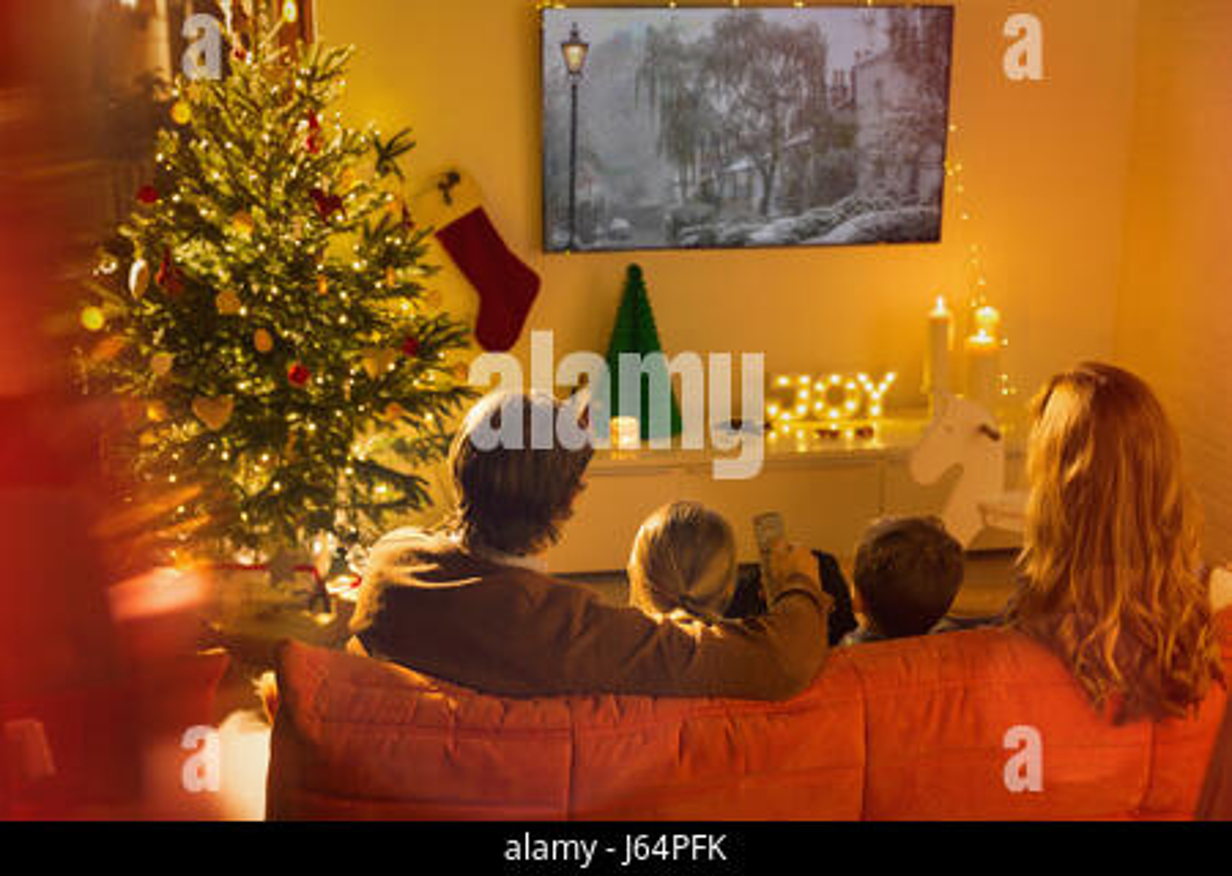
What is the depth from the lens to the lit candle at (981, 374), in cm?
475.0
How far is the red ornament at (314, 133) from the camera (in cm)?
361.5
